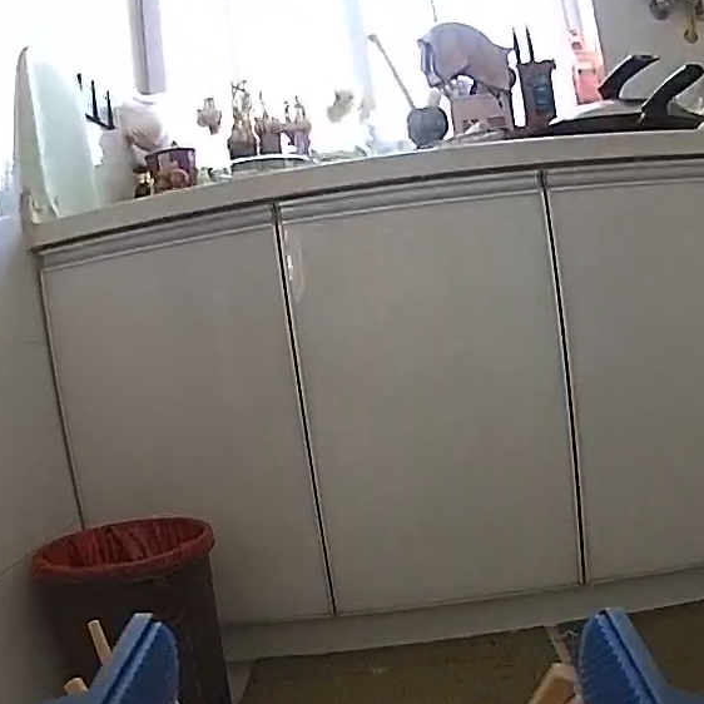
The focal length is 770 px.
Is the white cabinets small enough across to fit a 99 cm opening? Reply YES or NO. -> YES.
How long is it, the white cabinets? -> Roughly 62.3 cm.
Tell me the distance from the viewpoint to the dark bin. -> Roughly 93.6 cm.
